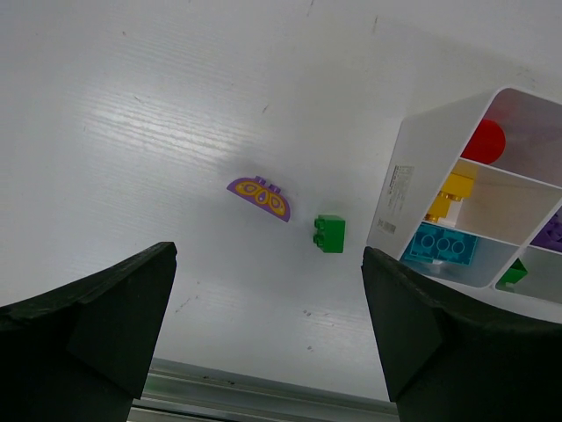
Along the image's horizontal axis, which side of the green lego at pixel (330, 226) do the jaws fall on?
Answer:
left
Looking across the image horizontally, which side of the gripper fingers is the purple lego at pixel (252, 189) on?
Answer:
left
